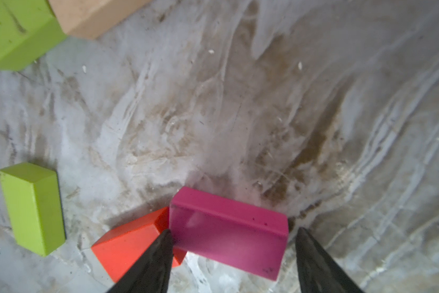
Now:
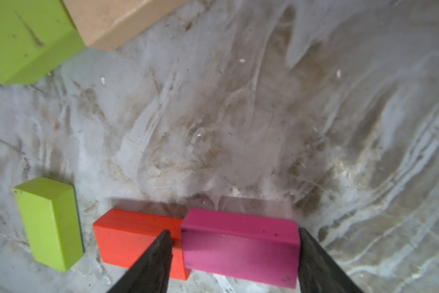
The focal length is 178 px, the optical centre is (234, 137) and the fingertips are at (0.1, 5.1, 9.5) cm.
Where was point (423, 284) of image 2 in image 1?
[387, 278]
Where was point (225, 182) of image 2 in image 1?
[197, 171]
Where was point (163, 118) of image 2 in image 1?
[139, 106]
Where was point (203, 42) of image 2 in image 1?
[175, 33]
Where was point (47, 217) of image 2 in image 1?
[29, 200]
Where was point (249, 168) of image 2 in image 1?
[219, 157]
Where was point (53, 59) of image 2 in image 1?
[36, 46]
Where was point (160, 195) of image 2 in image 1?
[137, 182]
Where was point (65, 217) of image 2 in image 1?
[46, 202]
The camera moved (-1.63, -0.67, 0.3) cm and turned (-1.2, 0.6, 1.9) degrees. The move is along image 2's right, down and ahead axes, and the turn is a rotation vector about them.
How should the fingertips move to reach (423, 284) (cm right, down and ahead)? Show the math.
Match in image 1: (387, 278)
Lens distortion: small
With the camera's turn undone = (387, 278) rotated by (1.2, -0.6, -1.9) degrees = (386, 266)
Disparity in x = 386 - 423 = -37 px
Pixels from centre = 386 - 234 = 152 px
Depth = (focal length * move right - pixels from centre * move ahead) / disparity = (178 * (-1.63) - 152 * 0.3) / (-37) = (-290.14 - 45.6) / (-37) = -335.74 / (-37) = 9.1 cm
Right of the camera ≈ 9.7 cm
Down from the camera ≈ 7.0 cm
Offset = (right, down, depth) - fingertips = (9.7, 7.0, 9.1) - (0.1, 5.1, 9.5) = (9.6, 1.9, -0.4) cm
Between the fingers? no
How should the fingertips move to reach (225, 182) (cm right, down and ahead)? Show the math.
Match in image 1: (197, 171)
Lens distortion: small
With the camera's turn undone = (197, 171) rotated by (1.2, -0.6, -1.9) degrees = (196, 168)
Disparity in x = 196 - 225 = -29 px
Pixels from centre = 196 - 234 = -38 px
Depth = (focal length * move right - pixels from centre * move ahead) / disparity = (178 * (-1.63) - (-38) * 0.3) / (-29) = (-290.14 - (-11.4)) / (-29) = -278.74 / (-29) = 9.6 cm
Right of the camera = (x - centre x) * depth / focal length = (225 - 234) * 9.6 / 178 = -0.5 cm
Down from the camera = (y - centre y) * depth / focal length = (182 - 137) * 9.6 / 178 = 2.4 cm
Offset = (right, down, depth) - fingertips = (-0.5, 2.4, 9.6) - (0.1, 5.1, 9.5) = (-0.6, -2.7, 0.1) cm
Between the fingers? no
